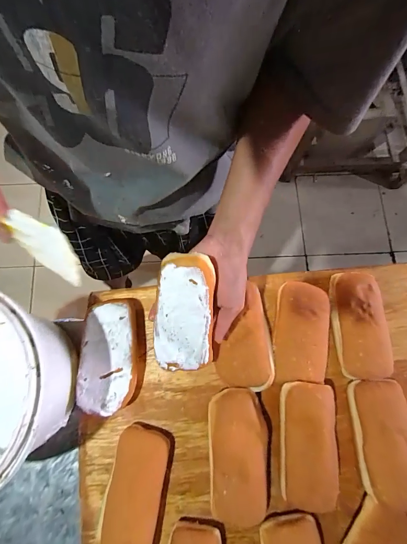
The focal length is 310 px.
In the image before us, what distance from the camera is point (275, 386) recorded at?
426mm

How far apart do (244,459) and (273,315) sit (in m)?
0.192

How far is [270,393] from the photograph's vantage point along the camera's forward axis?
0.432 metres

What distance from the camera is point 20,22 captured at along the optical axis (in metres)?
0.190

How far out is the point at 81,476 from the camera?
0.418 meters

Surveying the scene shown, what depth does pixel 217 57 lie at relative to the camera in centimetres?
22.5

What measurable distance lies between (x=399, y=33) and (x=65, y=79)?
0.245 metres

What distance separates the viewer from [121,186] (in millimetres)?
372

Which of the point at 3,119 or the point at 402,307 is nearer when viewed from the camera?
the point at 3,119

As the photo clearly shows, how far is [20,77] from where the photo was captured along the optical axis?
0.243m

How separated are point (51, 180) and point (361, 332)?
46.2 centimetres

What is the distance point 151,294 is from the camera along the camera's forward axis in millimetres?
466

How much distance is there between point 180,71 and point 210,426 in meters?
0.394

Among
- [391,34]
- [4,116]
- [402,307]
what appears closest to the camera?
[391,34]

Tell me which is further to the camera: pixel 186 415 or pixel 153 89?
pixel 186 415

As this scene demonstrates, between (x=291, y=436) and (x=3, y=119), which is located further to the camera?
(x=291, y=436)

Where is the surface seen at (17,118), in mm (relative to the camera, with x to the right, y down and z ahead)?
(-196, -162, 325)

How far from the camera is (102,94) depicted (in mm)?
239

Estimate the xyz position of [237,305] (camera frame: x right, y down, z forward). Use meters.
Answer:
(0.041, 0.040, 0.367)

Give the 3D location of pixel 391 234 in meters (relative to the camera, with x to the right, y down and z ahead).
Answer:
(0.879, -0.175, 1.446)

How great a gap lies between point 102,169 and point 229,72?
17.5 cm

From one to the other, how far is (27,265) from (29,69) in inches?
50.03

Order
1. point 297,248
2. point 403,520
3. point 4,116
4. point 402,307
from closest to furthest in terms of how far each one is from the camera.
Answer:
point 4,116 < point 403,520 < point 402,307 < point 297,248
